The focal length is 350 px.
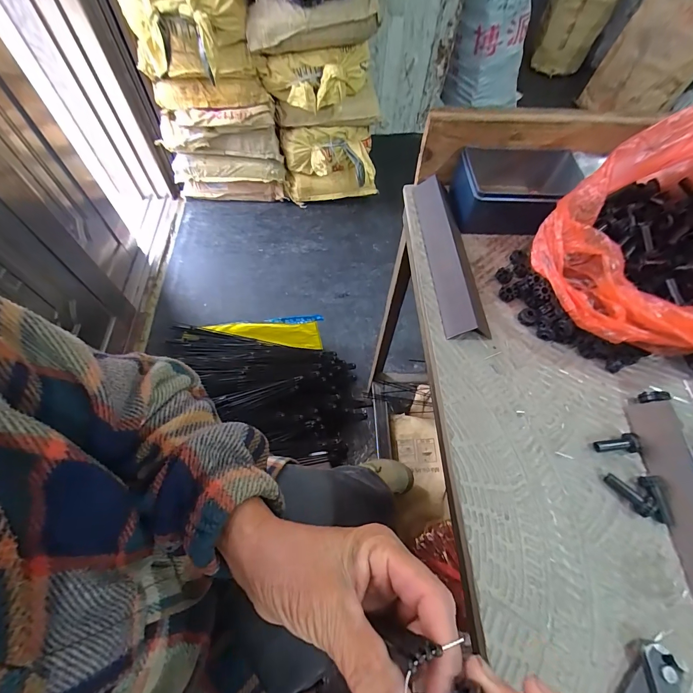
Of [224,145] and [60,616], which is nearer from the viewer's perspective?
[60,616]

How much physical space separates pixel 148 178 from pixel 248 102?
2.200 ft

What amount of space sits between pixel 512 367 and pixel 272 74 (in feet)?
4.876

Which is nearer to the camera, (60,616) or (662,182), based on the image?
(60,616)

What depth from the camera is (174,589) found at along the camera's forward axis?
0.328 metres

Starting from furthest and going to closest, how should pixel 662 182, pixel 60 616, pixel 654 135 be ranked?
pixel 662 182 → pixel 654 135 → pixel 60 616

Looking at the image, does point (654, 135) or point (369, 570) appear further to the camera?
point (654, 135)

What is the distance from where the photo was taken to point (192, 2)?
115.7 cm

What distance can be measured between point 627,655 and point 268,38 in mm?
1656

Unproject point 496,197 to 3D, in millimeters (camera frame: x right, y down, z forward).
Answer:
(178, -177, 416)

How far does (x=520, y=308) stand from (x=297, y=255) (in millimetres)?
1310

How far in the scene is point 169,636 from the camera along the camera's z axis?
0.319m

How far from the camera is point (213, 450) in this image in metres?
0.248

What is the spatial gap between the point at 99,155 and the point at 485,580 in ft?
7.142

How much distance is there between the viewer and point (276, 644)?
394 mm

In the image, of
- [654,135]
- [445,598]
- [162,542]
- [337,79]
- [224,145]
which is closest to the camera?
[445,598]

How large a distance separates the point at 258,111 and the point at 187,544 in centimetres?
165.5

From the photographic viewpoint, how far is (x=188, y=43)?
48.05 inches

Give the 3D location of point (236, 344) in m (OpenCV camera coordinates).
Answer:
(-0.394, -0.006, 1.257)

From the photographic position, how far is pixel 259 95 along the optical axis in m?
1.390

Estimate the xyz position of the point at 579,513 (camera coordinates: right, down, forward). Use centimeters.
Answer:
(20.3, 14.6, 30.5)

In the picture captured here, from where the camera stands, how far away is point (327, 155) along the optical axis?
5.096 ft

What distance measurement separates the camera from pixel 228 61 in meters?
1.296
